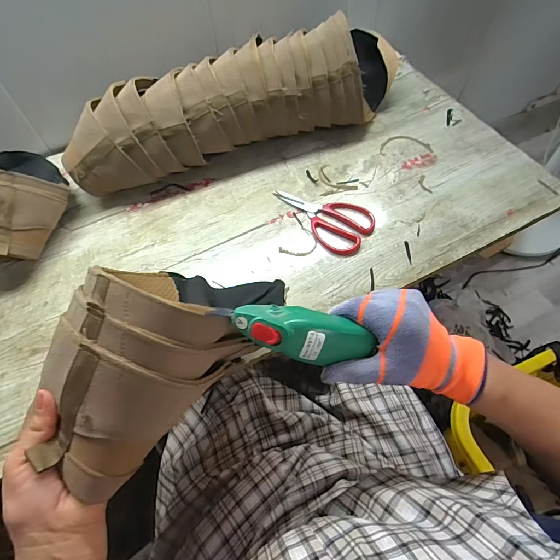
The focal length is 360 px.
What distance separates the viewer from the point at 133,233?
0.649m

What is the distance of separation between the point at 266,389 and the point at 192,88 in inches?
20.36

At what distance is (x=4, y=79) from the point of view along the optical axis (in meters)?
0.660

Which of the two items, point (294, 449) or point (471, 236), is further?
point (471, 236)

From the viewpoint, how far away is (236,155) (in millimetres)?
743

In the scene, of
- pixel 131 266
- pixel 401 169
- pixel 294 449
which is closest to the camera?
pixel 294 449

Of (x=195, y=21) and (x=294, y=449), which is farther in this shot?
(x=195, y=21)

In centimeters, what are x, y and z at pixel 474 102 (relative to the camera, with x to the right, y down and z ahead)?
(68.3, -62.4, 126.8)

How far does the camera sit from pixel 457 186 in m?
0.673

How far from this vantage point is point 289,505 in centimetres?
41.4

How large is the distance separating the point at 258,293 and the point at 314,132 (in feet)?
1.521

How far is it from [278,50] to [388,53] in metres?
0.268

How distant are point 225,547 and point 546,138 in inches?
71.71

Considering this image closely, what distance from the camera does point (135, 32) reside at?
2.408 feet

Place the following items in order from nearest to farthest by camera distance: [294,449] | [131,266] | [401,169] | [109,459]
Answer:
1. [109,459]
2. [294,449]
3. [131,266]
4. [401,169]

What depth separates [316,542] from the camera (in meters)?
0.261

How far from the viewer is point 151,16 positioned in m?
0.727

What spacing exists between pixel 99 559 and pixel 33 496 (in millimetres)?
70

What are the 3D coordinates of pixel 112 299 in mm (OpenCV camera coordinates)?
(-134, 16, 289)

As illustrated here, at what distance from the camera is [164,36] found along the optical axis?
2.476ft

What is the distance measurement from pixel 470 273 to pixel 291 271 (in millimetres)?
877

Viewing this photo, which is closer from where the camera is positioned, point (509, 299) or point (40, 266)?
point (40, 266)

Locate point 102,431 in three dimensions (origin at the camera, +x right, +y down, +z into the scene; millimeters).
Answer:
(-134, 114, 272)
